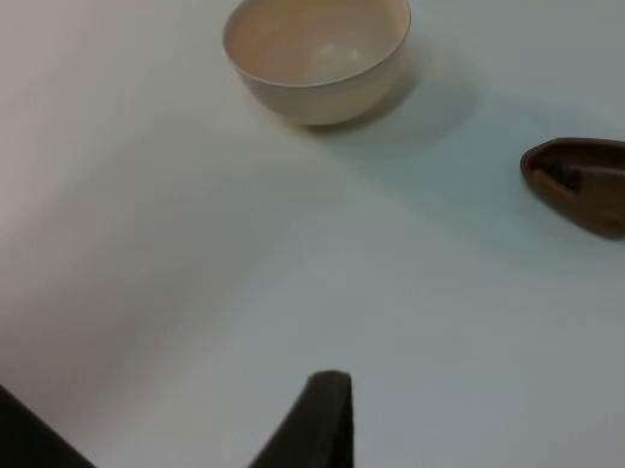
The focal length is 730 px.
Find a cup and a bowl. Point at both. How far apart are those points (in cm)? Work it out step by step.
Cup: pixel (595, 184), depth ≈ 50.9 cm
Bowl: pixel (319, 45), depth ≈ 63.0 cm
Difference in the image plane ≈ 23.8 cm
Depth difference = 63.0 − 50.9 = 12.1 cm
Total distance = √(difference in the image plane² + depth difference²) = √(23.8² + 12.1²) = 26.7 cm
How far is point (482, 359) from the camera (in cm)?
43.7
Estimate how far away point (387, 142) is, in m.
0.568
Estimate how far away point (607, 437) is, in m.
0.400
